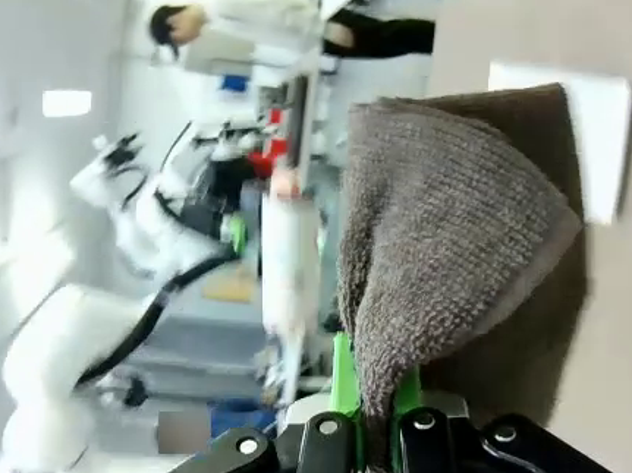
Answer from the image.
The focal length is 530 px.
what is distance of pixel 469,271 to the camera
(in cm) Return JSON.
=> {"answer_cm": 12.0}
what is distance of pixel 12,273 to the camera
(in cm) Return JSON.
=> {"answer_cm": 316.0}
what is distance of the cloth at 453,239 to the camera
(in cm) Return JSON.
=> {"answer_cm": 12.3}
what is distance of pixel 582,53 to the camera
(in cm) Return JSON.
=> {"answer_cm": 40.9}
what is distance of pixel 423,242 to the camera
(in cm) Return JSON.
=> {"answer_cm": 12.6}
